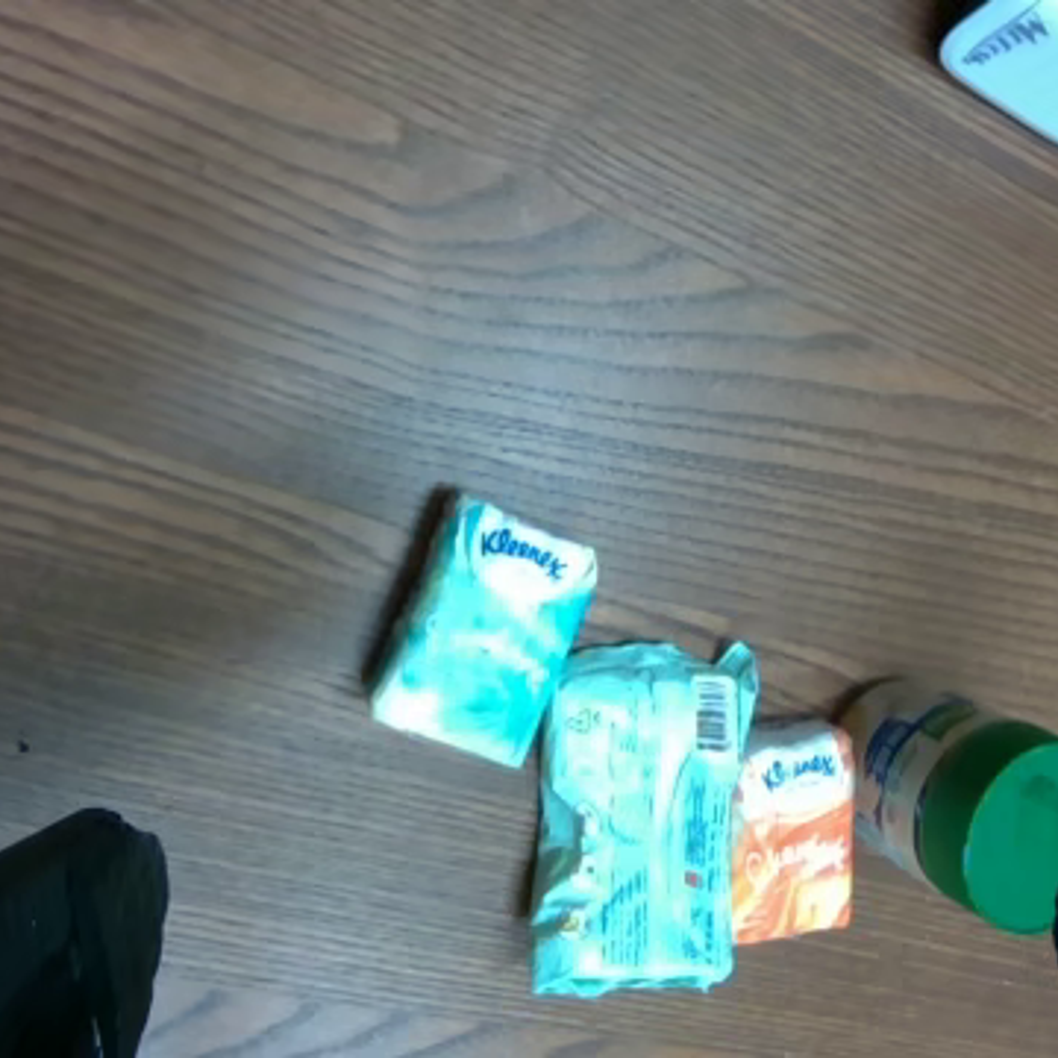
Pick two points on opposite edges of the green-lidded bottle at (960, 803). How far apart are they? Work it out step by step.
True span ≈ 6.0 cm
Edges: (917, 873), (1013, 721)
Apparent span = √((1013 − 917)² + (873 − 721)²) = 180 px
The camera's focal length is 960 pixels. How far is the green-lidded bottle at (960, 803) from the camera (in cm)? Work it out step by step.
Depth = focal length × true span / apparent span = 960 × 6.0 / 180 = 32.0 cm
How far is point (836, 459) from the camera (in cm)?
36.5
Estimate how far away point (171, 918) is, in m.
0.30
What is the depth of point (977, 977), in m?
0.42
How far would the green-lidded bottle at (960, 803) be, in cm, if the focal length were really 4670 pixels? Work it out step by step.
Depth = focal length × true span / apparent span = 4670 × 6.0 / 180 = 155.7 cm
